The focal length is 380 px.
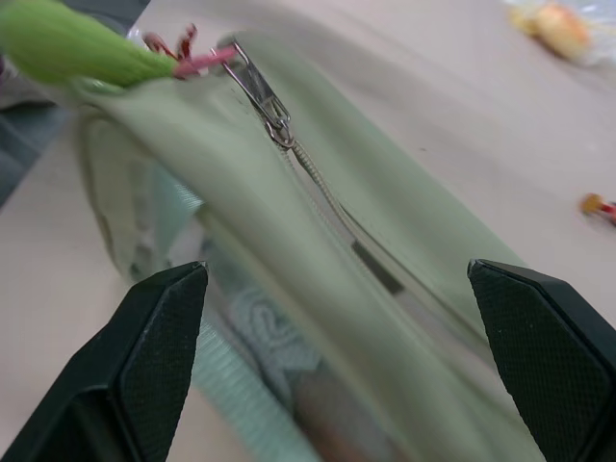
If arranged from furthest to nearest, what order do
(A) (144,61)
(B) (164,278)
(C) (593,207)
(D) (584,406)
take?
(C) (593,207), (A) (144,61), (B) (164,278), (D) (584,406)

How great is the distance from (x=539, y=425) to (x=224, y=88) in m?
0.120

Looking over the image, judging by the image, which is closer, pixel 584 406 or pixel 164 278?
pixel 584 406

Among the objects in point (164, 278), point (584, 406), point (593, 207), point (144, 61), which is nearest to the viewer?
point (584, 406)

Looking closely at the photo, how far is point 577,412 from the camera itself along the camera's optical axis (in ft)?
0.208

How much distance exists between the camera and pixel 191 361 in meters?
0.090

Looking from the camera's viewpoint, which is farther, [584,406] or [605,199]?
[605,199]

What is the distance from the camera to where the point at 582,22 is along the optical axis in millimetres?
568

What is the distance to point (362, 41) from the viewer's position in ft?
1.351

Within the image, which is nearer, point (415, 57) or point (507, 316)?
point (507, 316)

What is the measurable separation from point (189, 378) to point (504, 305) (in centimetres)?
7.5

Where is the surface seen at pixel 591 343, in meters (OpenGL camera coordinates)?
(0.048, -0.018, -0.062)

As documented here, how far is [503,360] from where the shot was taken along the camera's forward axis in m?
0.087

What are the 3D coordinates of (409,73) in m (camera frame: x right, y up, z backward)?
(0.119, 0.176, -0.419)

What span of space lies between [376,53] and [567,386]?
41.4 cm

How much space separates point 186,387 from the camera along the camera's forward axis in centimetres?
8.6

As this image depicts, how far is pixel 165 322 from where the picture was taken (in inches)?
2.91

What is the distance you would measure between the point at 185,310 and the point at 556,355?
76mm

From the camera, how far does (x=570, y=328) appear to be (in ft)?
0.219

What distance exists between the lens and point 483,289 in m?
0.097

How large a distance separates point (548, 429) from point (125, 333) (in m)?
0.080

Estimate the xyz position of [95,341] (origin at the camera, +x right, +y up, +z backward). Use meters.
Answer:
(-0.035, -0.019, -0.064)
